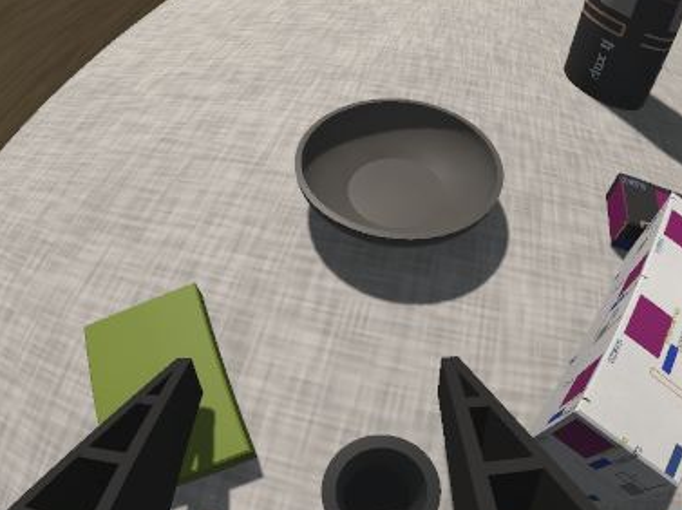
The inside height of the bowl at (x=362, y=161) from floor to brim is 0.8 inches.
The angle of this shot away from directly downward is 36 degrees.
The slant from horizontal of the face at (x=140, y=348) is 0 degrees.
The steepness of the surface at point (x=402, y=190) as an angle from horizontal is 0 degrees.
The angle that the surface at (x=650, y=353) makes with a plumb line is 90 degrees.
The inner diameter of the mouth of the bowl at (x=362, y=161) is 3.3 inches.
